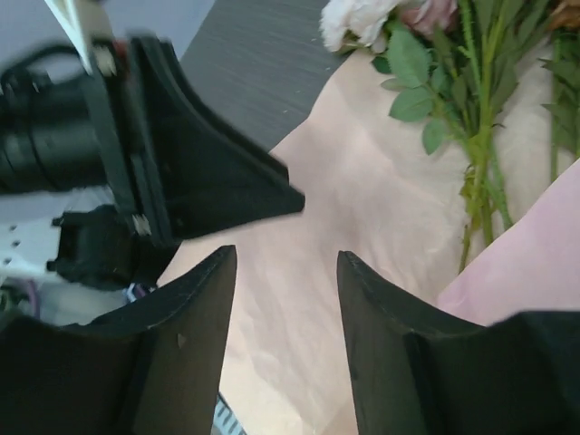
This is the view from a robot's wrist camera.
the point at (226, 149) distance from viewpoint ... 18 cm.
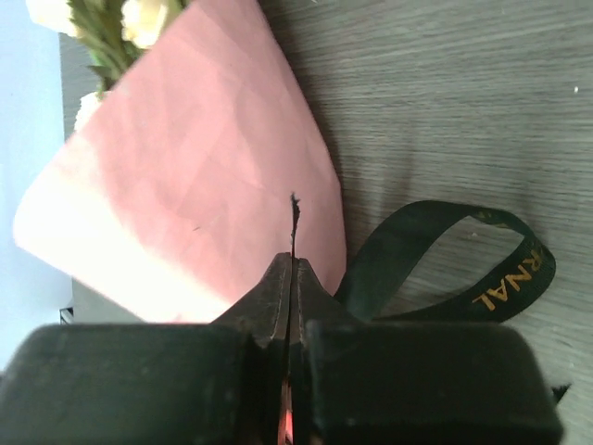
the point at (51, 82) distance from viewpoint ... 60 cm.
